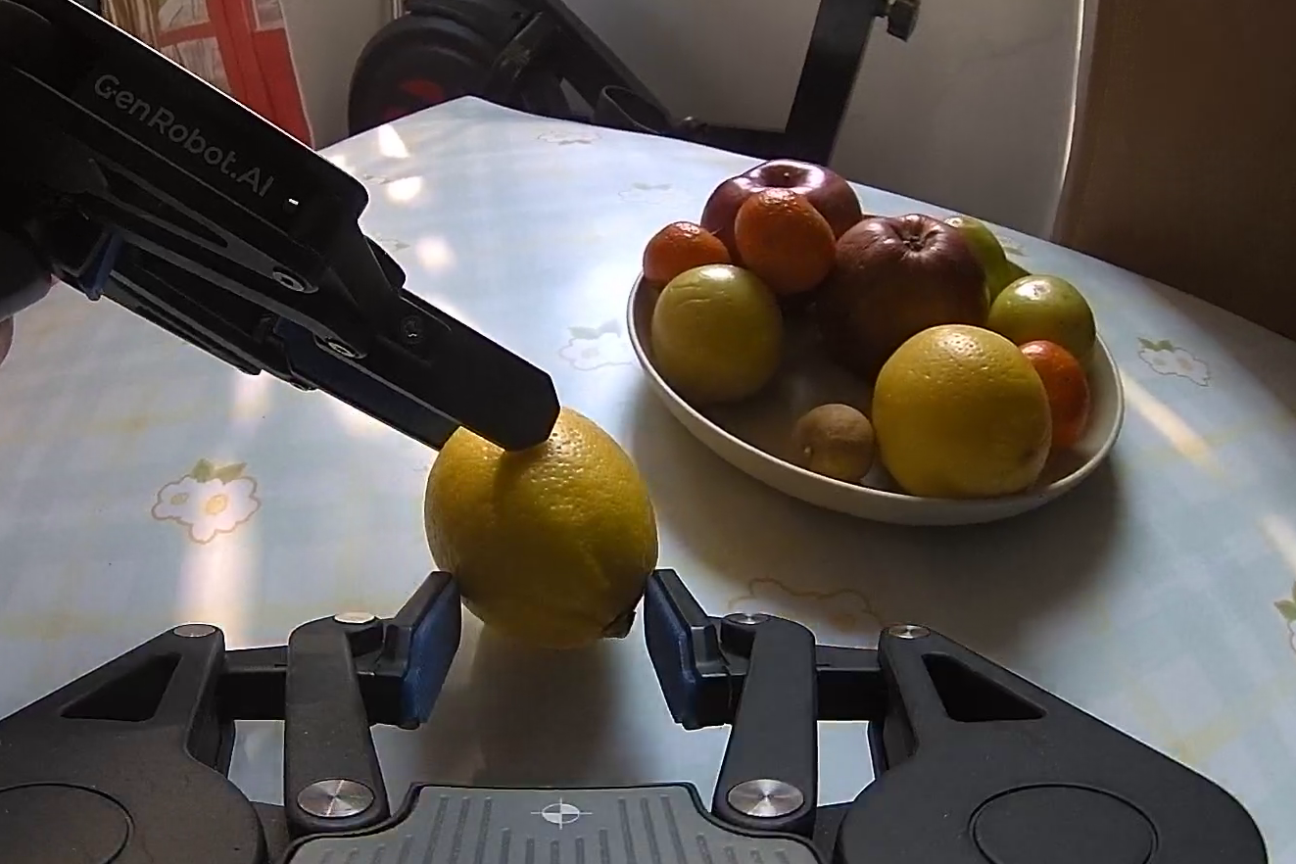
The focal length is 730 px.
**I'd like to know the width of the yellow citrus fruit located at (545, 534).**
4.3 cm

**How far is the yellow citrus fruit located at (545, 534) from me, looking through this camera?**
12.7 cm

